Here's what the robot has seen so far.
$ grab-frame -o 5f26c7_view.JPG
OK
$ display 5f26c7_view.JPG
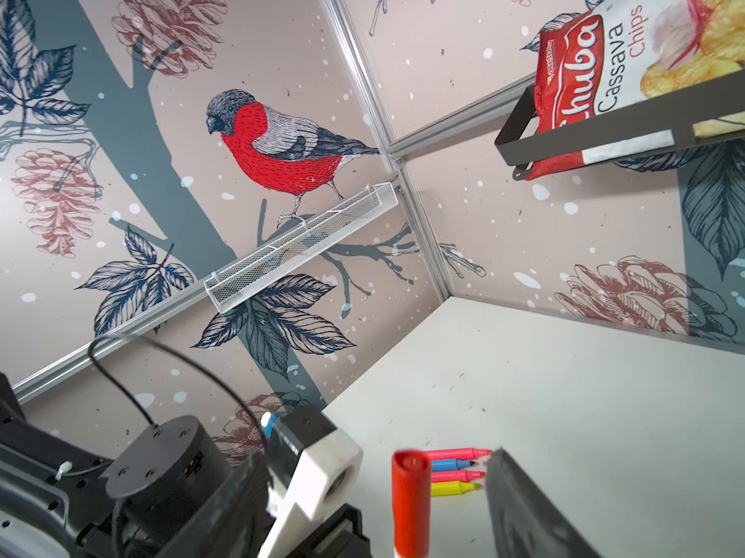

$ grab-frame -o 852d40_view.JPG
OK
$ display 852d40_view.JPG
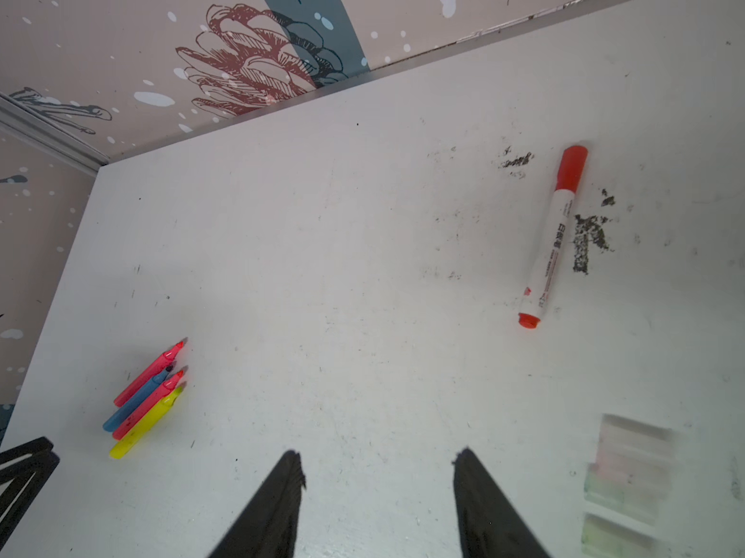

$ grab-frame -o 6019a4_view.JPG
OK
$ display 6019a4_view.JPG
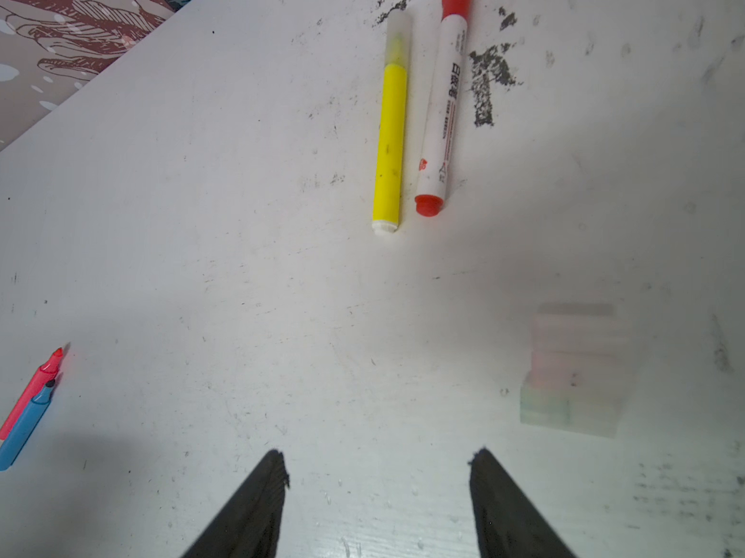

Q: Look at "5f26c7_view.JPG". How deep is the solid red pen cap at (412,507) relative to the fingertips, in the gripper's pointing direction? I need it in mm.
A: 18 mm.
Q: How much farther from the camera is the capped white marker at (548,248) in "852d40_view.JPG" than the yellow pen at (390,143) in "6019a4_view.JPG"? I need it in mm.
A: 62 mm.
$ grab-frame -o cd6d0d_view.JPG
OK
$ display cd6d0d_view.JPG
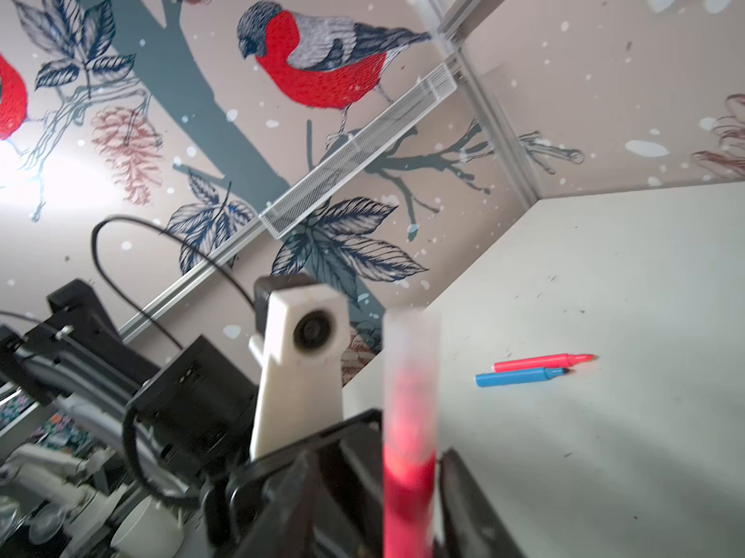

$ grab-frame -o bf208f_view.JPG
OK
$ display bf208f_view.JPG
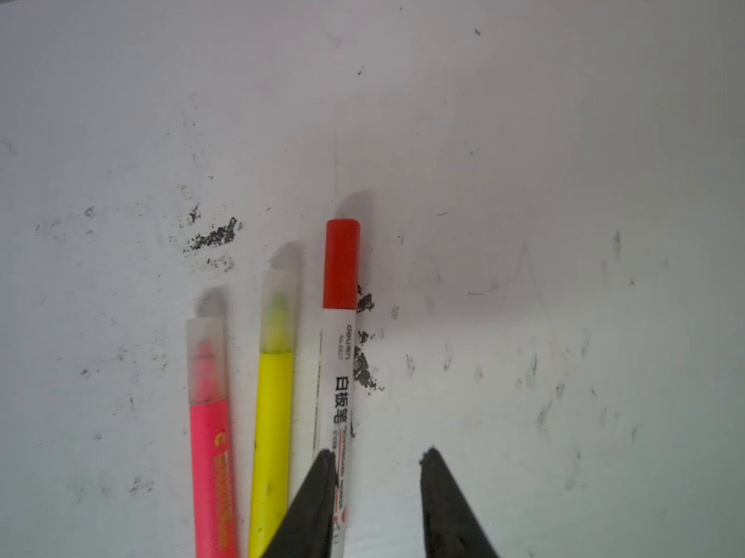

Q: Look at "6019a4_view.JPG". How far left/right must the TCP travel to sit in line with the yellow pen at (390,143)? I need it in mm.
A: Right by 9 mm.
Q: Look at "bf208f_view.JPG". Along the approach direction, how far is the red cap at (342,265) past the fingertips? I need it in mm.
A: 74 mm.
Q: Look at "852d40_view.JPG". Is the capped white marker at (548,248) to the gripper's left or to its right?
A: Right.
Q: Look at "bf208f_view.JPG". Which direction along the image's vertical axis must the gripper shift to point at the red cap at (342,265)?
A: Up.
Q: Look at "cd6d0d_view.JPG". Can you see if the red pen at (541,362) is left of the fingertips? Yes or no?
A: No.
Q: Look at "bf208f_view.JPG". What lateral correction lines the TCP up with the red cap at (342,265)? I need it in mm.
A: Left by 15 mm.
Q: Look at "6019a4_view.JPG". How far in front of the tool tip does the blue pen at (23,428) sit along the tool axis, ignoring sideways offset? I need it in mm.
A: 172 mm.
